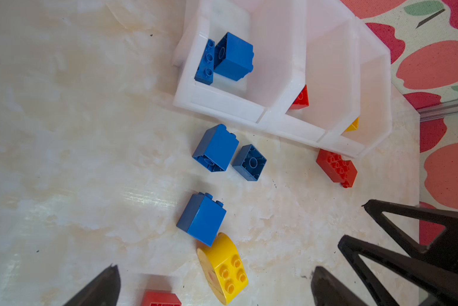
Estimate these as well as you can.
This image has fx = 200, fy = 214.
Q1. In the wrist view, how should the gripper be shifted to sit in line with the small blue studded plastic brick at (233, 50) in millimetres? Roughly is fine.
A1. 21 mm to the right / 93 mm up

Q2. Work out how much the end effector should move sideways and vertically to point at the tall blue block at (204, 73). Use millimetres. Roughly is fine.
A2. 12 mm to the left / 71 mm up

